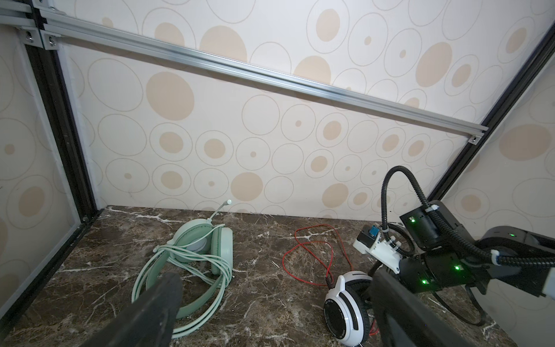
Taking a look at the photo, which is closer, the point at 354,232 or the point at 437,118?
the point at 437,118

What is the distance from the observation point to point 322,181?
0.69 metres

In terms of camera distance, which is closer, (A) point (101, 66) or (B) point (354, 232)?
(A) point (101, 66)

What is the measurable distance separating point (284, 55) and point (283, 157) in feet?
0.86

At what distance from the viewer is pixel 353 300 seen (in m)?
0.40

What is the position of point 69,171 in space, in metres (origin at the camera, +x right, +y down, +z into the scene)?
(-0.504, -0.006, 0.475)

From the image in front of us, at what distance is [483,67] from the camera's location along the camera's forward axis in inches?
22.47

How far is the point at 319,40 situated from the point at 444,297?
30.40 inches

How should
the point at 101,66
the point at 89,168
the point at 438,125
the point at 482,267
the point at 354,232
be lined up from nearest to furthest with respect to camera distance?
the point at 482,267 → the point at 101,66 → the point at 89,168 → the point at 438,125 → the point at 354,232

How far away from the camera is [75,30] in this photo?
35.9 cm

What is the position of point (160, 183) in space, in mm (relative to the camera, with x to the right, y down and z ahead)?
(-335, 26, 571)

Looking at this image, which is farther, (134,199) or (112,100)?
(134,199)

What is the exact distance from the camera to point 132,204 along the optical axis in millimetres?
584

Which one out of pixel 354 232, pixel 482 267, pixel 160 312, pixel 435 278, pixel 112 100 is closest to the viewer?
pixel 160 312

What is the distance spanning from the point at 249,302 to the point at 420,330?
0.45m

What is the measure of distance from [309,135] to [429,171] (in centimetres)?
52.5

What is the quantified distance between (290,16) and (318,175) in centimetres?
42.6

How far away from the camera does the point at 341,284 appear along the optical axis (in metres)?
0.43

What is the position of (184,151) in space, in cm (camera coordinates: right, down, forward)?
(-25.3, -5.6, 54.2)

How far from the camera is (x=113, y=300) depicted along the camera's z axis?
38.1 centimetres

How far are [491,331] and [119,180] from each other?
109.7 centimetres

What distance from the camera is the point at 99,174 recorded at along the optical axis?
1.718ft

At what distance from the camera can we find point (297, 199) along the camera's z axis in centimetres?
70.6
